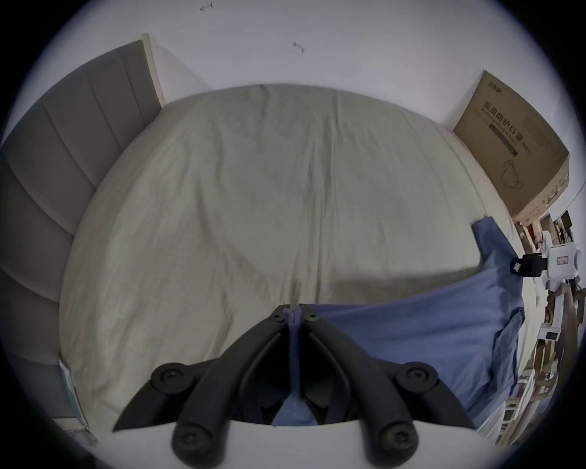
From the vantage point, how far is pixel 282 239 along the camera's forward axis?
212 millimetres

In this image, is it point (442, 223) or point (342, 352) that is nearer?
point (342, 352)

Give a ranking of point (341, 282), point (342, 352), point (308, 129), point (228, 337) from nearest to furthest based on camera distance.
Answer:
1. point (342, 352)
2. point (228, 337)
3. point (341, 282)
4. point (308, 129)

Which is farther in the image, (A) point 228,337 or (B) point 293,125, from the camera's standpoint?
(B) point 293,125

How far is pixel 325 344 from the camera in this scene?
6.7 centimetres

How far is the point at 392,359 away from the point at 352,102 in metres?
0.67

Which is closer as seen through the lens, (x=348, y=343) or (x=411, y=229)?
(x=348, y=343)

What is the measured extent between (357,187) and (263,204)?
0.493 ft

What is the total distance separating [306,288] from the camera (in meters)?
0.19

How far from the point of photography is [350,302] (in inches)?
7.18

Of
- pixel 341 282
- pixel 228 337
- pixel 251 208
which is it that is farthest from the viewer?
pixel 251 208

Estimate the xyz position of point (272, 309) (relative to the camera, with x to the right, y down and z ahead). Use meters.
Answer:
(-0.023, 0.079, 0.175)

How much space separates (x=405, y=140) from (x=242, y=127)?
1.387ft

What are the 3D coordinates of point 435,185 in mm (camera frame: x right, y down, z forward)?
(320, -111, 293)

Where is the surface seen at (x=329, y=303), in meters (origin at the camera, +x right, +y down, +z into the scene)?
(0.040, 0.076, 0.180)

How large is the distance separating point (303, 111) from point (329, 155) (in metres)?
0.20

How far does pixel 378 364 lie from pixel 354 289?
0.464ft

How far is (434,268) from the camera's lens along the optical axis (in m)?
0.20

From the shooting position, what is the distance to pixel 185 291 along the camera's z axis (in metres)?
0.17

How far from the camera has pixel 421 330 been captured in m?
0.15

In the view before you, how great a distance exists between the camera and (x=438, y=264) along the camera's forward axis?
20.9 cm

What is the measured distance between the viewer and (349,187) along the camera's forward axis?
0.848 feet

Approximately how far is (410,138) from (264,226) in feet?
1.62
